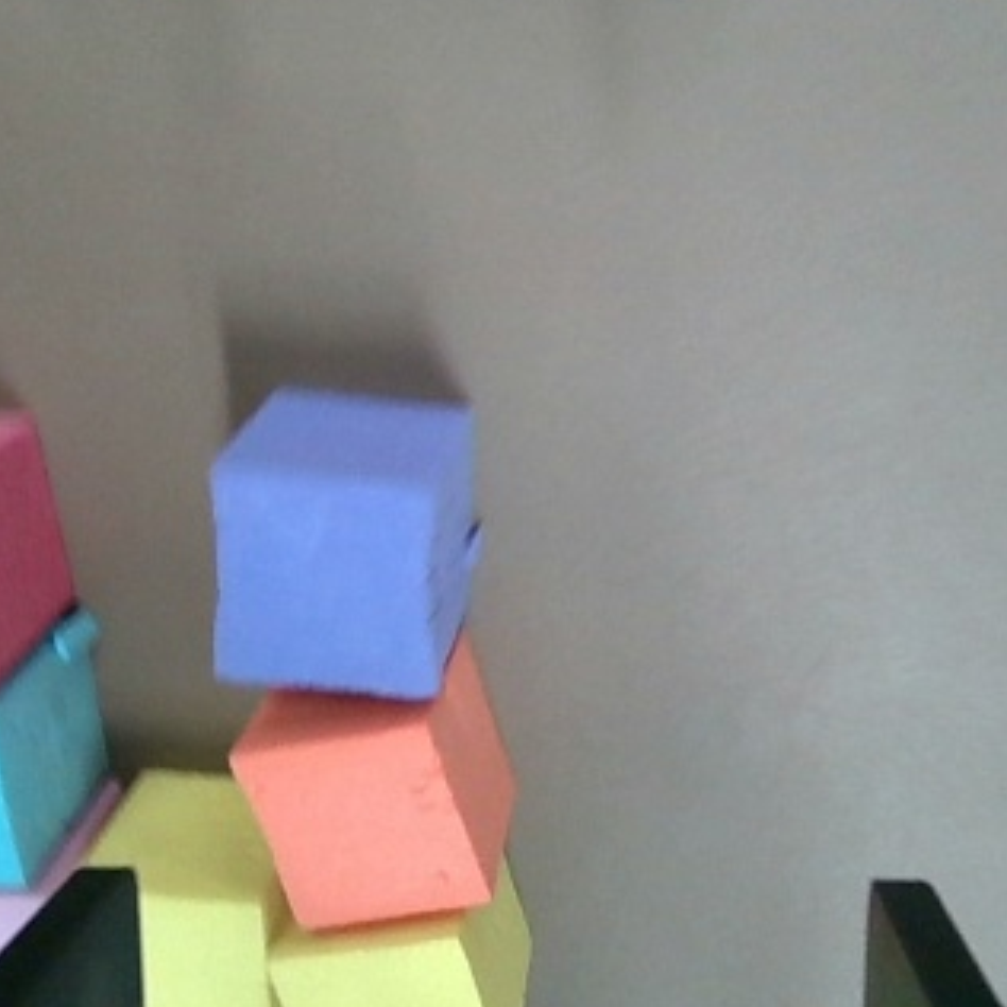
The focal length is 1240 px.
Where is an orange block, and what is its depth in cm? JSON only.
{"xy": [374, 798], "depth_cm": 33.2}
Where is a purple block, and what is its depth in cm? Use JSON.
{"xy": [348, 546], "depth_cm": 30.9}
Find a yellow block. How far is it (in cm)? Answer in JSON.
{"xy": [399, 989], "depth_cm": 34.9}
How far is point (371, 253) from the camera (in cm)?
34.6
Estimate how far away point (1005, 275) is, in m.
0.34
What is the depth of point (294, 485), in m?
0.30
